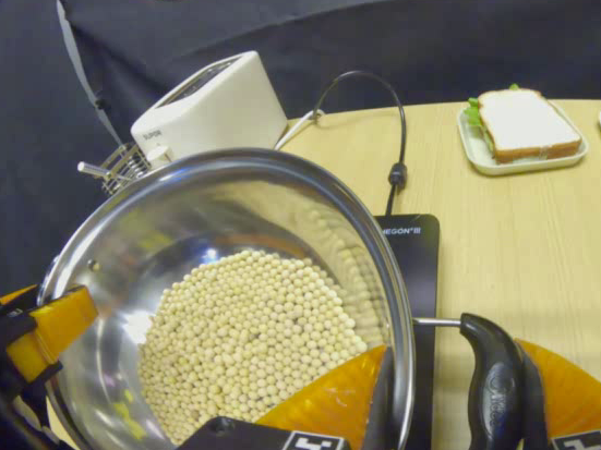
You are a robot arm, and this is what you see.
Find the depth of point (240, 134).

Estimated at 43.2 cm.

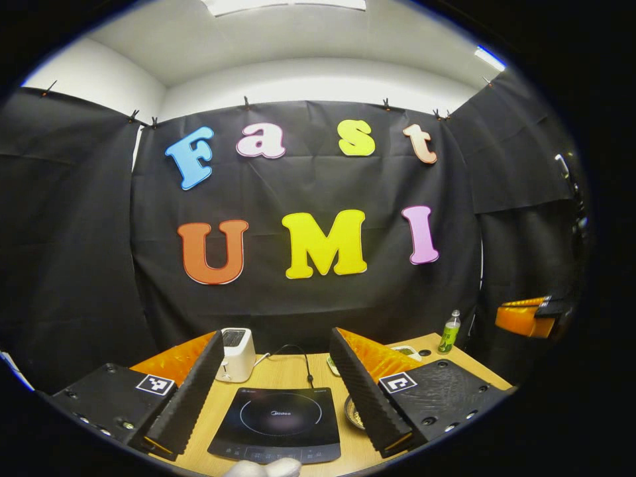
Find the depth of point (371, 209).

Estimated at 90.2 cm.

